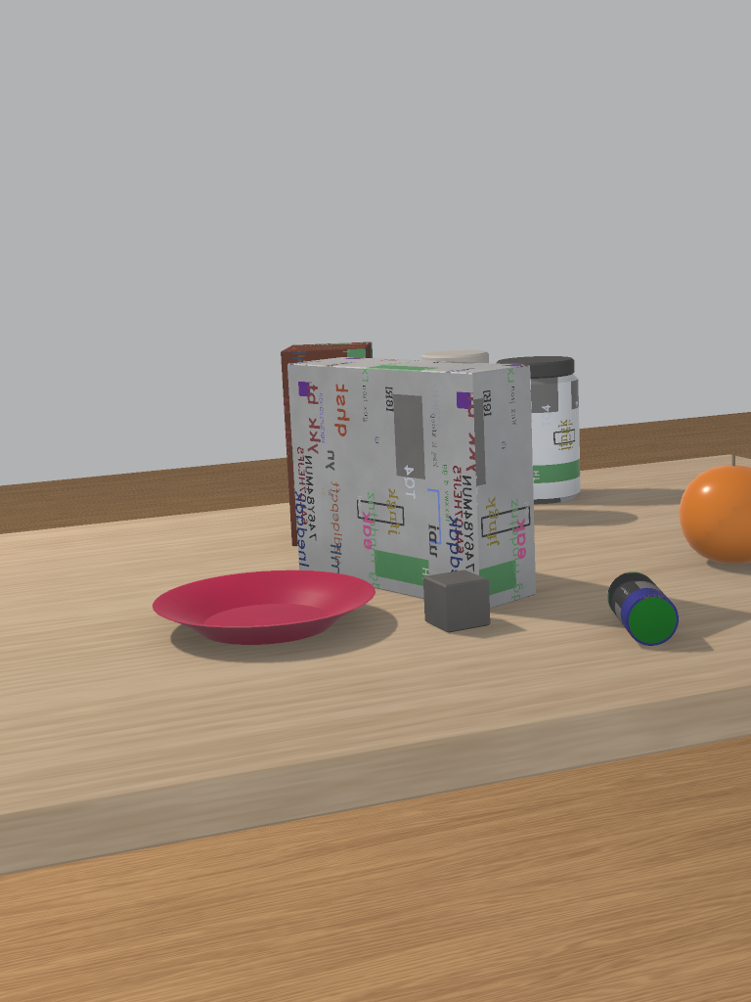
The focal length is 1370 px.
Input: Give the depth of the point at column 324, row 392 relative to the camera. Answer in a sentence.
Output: From the lens, the point at column 324, row 392 is about 103.8 cm away.
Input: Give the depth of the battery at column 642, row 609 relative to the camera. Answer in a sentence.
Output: From the lens, the battery at column 642, row 609 is about 85.1 cm away.
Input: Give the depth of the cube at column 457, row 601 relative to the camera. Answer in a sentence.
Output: From the lens, the cube at column 457, row 601 is about 90.3 cm away.
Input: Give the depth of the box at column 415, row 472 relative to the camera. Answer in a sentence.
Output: From the lens, the box at column 415, row 472 is about 97.8 cm away.
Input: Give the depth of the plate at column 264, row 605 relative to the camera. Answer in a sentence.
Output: From the lens, the plate at column 264, row 605 is about 98.2 cm away.
